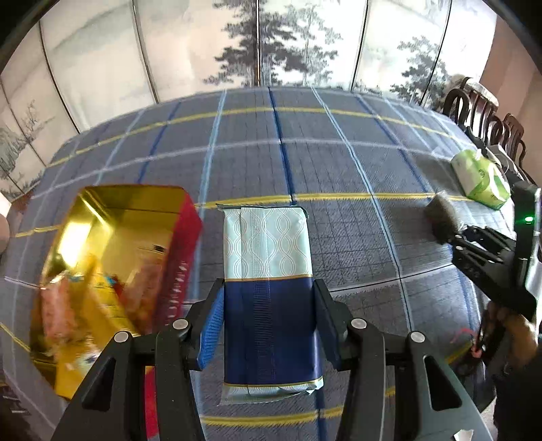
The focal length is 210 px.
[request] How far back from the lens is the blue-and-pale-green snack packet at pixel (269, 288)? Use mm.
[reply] 106 millimetres
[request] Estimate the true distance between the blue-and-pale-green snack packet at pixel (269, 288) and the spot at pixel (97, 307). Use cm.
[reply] 12.5 centimetres
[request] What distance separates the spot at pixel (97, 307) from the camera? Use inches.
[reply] 4.1 inches
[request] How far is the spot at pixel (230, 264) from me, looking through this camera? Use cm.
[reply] 11.2 centimetres
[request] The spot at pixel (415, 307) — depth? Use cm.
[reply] 16.5 centimetres
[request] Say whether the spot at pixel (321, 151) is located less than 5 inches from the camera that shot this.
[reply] no
